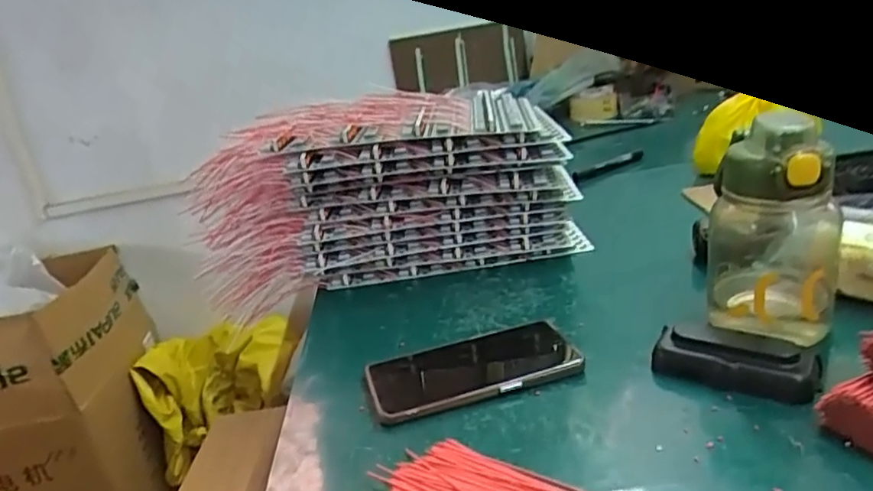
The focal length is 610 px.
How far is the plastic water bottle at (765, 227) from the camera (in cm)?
46.2
